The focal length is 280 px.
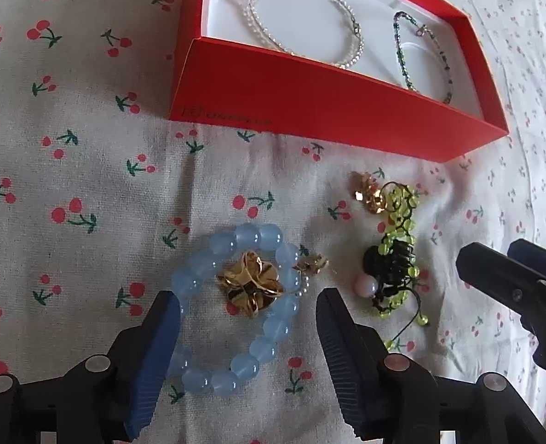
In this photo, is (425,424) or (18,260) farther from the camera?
(18,260)

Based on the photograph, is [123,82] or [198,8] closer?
[198,8]

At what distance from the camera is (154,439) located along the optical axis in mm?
111

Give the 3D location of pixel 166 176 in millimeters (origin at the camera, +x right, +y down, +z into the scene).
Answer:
(-44, -19, 134)

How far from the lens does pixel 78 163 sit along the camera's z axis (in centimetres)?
11.8

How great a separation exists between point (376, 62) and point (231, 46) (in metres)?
0.091

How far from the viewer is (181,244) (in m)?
0.134

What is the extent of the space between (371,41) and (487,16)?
30.5 centimetres

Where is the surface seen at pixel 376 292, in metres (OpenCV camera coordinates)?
(0.054, 0.037, 0.167)

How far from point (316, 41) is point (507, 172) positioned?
214 mm

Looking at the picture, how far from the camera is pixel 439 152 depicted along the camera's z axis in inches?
7.48

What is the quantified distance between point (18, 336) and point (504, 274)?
203 mm

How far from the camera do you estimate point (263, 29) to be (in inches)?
4.98

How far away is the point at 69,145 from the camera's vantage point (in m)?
0.116

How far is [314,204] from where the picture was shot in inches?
6.44

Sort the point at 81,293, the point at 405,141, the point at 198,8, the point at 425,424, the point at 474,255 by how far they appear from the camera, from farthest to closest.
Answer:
the point at 405,141
the point at 474,255
the point at 81,293
the point at 198,8
the point at 425,424

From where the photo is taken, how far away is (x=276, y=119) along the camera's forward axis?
0.480 feet

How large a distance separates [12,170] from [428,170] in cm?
22.9

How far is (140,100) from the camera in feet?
0.439

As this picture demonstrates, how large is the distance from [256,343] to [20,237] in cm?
10.9

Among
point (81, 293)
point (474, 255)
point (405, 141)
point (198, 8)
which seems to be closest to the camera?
point (198, 8)

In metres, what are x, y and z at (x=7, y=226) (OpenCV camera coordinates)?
(-0.105, 0.003, 0.103)
